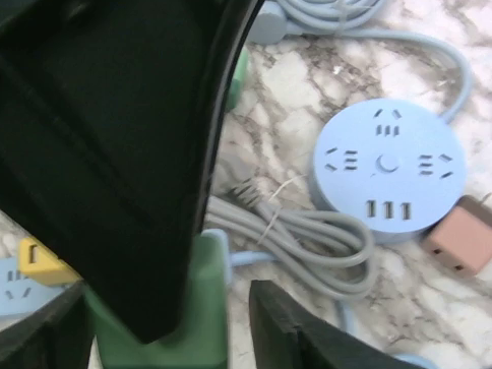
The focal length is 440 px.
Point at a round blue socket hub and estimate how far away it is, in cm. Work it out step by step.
Pixel: (389, 163)
Edges: (323, 130), (453, 204)
Apparent size = sqrt((453 - 323)^2 + (204 - 130)^2) = 150 px
True size ≈ 10.6 cm
Depth = focal length * true size / apparent size = 440 * 10.6 / 150 = 31.1 cm
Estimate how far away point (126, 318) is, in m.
0.115
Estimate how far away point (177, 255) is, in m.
0.107
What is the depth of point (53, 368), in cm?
9.8
